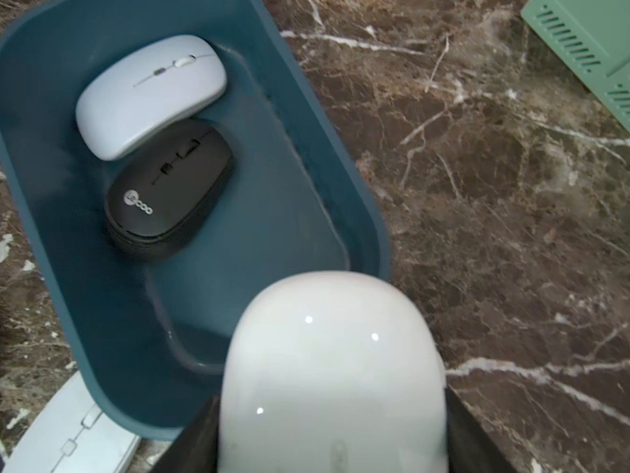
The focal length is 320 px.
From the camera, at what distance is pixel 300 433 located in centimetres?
7.4

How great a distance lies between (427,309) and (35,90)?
289mm

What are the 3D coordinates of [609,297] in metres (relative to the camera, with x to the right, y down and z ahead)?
(0.215, 0.041, 0.225)

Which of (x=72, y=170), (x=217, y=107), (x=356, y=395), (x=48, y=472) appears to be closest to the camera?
(x=356, y=395)

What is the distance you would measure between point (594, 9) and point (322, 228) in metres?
0.242

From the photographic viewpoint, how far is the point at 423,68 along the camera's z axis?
255mm

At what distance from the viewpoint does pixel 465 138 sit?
245 mm

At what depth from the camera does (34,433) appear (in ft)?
0.633

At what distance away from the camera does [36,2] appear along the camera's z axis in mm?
269

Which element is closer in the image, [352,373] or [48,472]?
[352,373]

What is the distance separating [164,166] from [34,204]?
69 mm

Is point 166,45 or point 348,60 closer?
point 166,45

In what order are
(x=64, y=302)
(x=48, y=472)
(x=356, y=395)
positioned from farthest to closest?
(x=48, y=472)
(x=64, y=302)
(x=356, y=395)

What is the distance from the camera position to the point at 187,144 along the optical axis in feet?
0.721

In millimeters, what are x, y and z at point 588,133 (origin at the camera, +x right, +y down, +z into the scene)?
(218, -76, 244)

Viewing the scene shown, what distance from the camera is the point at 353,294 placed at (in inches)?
3.40

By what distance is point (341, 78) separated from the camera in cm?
25.4

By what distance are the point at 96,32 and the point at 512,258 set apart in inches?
12.74

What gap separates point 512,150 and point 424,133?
7.0 cm

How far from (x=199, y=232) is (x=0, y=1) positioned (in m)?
0.256

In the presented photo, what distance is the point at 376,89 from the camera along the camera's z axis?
25.2cm

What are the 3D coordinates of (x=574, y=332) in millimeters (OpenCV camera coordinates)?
(185, 63, 222)

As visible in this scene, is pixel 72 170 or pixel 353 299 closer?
pixel 353 299
